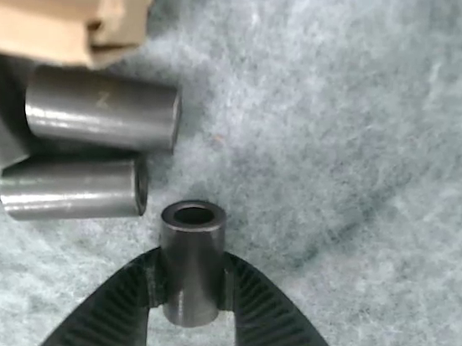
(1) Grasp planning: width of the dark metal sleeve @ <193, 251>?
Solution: 1.8 cm
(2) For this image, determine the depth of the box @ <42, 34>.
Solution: 5.6 cm
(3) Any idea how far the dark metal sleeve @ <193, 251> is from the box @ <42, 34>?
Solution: 6.2 cm
